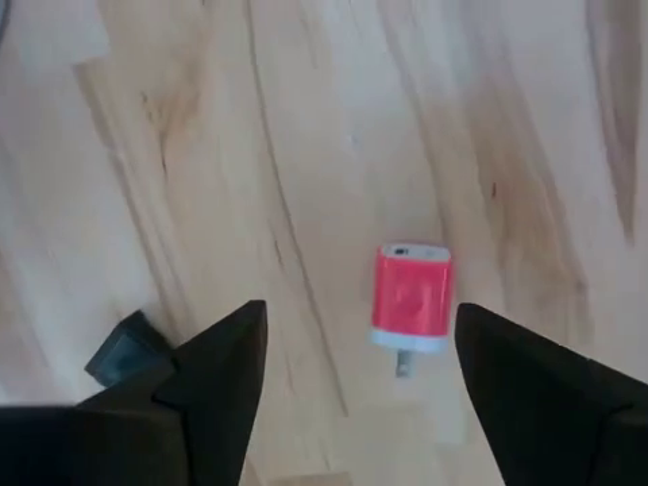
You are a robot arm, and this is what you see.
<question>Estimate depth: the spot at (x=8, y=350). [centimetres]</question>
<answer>22.9</answer>
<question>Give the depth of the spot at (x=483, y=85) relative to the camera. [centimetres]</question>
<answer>16.6</answer>
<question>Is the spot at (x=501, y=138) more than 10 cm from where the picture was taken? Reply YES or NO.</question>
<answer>YES</answer>
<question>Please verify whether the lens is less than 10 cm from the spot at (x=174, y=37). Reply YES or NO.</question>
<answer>NO</answer>
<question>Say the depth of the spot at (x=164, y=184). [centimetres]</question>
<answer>19.5</answer>
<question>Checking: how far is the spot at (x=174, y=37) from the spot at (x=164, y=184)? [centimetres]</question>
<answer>6.1</answer>
